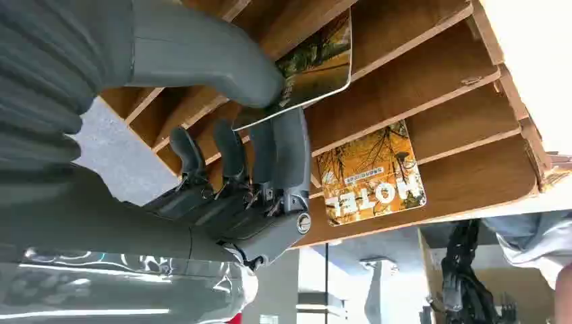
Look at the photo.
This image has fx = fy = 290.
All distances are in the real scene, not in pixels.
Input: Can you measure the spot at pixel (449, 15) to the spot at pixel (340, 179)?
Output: Estimated: 0.094 meters.
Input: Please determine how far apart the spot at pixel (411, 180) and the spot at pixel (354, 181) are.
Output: I'd say 0.030 meters.
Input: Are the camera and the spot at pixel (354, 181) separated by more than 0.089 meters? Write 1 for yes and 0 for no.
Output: 1
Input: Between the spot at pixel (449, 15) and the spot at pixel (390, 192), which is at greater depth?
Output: The spot at pixel (390, 192) is farther.
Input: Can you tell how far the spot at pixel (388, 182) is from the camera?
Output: Roughly 0.154 meters.
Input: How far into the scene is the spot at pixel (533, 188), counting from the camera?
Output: I'd estimate 0.143 meters.
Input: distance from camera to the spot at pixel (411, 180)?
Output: Maybe 0.148 meters.
